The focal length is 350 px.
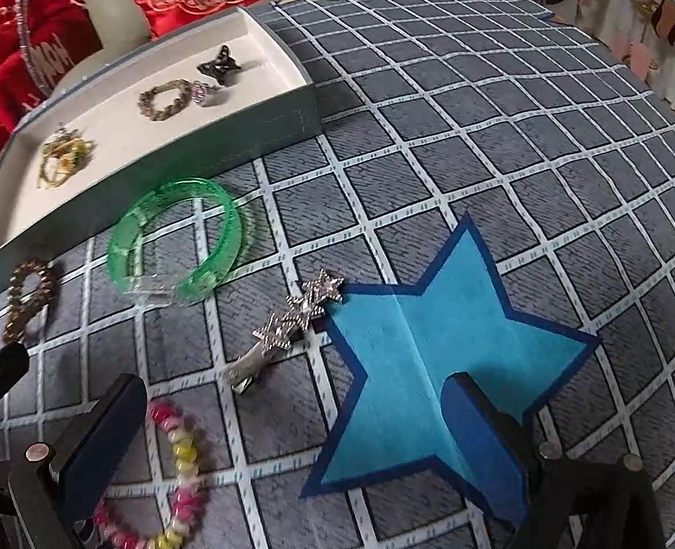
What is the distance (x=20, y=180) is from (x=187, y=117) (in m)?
0.208

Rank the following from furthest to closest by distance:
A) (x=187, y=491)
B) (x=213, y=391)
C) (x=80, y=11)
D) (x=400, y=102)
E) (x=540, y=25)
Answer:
(x=80, y=11), (x=540, y=25), (x=400, y=102), (x=213, y=391), (x=187, y=491)

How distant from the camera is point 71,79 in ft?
1.575

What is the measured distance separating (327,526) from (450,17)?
407 mm

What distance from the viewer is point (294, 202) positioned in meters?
0.171

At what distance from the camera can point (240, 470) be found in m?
0.115

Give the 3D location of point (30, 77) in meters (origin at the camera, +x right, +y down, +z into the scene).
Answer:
(-0.754, -0.515, 0.518)

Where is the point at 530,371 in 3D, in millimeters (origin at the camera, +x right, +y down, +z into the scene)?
(79, 38, 122)

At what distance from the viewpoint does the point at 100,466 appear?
6.6cm

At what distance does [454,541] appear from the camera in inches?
3.74

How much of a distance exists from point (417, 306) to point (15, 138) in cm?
42.4

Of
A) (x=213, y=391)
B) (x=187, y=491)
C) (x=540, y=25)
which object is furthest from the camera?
(x=540, y=25)

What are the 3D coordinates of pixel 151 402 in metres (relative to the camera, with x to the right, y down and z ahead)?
(-0.079, 0.056, 0.129)

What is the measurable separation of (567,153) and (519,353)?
0.439 feet

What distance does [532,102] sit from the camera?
19.7 cm

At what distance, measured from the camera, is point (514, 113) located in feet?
0.630

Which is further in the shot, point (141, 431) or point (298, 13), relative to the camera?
point (298, 13)

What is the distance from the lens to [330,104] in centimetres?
20.9

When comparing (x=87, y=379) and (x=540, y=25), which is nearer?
(x=87, y=379)

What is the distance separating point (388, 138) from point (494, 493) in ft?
0.581

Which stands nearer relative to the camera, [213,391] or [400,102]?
[213,391]

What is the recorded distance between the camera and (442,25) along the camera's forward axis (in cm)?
26.3

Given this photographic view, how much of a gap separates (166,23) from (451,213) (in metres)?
0.803
